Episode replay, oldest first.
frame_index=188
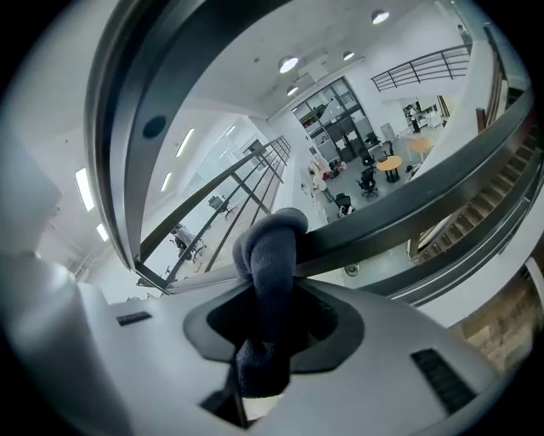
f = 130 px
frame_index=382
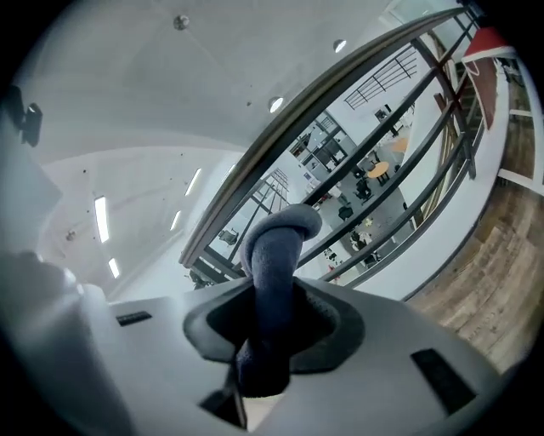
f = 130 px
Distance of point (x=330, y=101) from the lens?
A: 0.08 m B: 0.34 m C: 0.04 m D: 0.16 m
B: 0.34 m
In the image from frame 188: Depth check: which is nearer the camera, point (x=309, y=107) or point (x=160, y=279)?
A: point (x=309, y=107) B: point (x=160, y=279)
B: point (x=160, y=279)
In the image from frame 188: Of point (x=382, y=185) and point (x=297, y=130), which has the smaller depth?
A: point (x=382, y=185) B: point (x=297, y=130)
A: point (x=382, y=185)
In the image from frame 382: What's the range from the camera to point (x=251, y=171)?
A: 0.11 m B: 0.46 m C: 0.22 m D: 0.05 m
B: 0.46 m
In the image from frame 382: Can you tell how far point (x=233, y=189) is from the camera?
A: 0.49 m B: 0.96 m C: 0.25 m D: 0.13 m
A: 0.49 m
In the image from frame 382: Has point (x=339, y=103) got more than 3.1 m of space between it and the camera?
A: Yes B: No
A: Yes
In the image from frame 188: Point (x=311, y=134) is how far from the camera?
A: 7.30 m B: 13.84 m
A: 7.30 m
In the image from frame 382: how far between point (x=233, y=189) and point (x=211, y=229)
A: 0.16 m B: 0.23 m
B: 0.23 m
